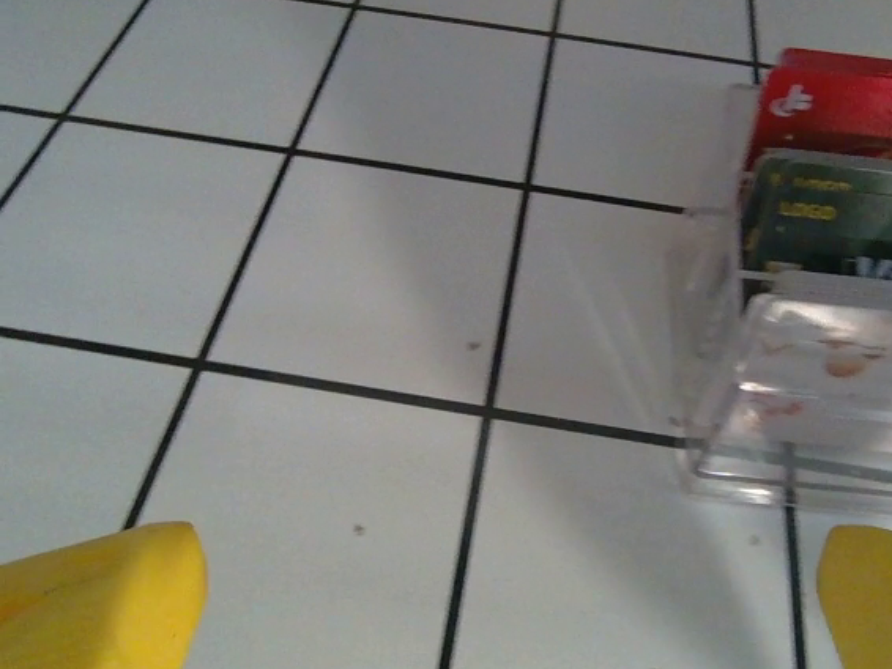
Is it more than 100 mm in a straight line from the gripper's fingertips to the red card at [883, 106]? (Y/N)
Answer: Y
To widen the gap from the dark card at [883, 216], which vertical direction should the gripper move in the picture?
Answer: Down
Looking at this image, would you say the gripper sits to the right of the dark card at [883, 216]? (Y/N)
Answer: N
Would the fingertips end up short of the dark card at [883, 216] if the gripper moved forward exactly 46 mm? (Y/N)
Answer: Y
